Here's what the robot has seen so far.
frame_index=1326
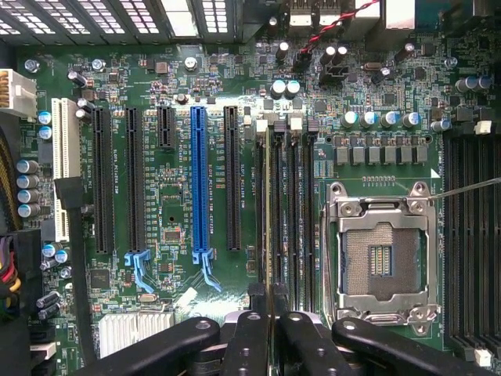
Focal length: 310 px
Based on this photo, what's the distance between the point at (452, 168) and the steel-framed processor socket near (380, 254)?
Approx. 3.0 inches.

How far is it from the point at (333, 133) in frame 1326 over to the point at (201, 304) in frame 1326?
Approx. 5.6 inches.

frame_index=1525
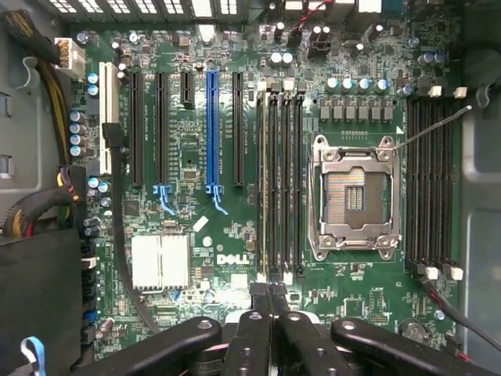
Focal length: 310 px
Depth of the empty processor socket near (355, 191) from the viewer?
Approx. 10.0 inches.

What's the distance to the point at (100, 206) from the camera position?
Approx. 9.9 inches.

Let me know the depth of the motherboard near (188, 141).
Approx. 9.9 inches.

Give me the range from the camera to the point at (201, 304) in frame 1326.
Approx. 7.9 inches.

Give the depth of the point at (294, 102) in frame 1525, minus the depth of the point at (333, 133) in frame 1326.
1.9 inches.

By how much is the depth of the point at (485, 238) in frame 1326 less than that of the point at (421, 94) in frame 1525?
1.3 inches.

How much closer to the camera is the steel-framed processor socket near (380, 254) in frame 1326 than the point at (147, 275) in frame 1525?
1.7 inches.

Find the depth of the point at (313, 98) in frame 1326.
Approx. 7.9 inches.

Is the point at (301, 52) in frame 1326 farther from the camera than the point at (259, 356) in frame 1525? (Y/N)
Y.

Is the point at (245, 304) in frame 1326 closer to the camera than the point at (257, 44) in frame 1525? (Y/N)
Y.

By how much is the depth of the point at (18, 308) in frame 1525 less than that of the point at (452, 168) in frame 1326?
1.5 inches.

